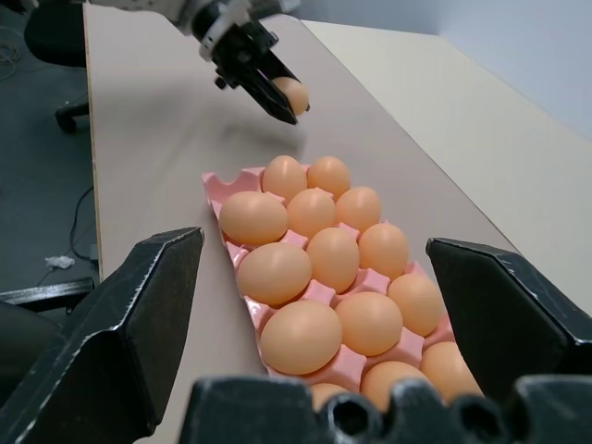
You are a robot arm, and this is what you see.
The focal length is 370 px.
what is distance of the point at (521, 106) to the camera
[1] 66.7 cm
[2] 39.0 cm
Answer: 1
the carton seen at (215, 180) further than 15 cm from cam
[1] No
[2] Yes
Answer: 2
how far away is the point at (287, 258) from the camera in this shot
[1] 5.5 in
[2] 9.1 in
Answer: 2
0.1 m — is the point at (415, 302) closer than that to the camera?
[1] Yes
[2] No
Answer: 2
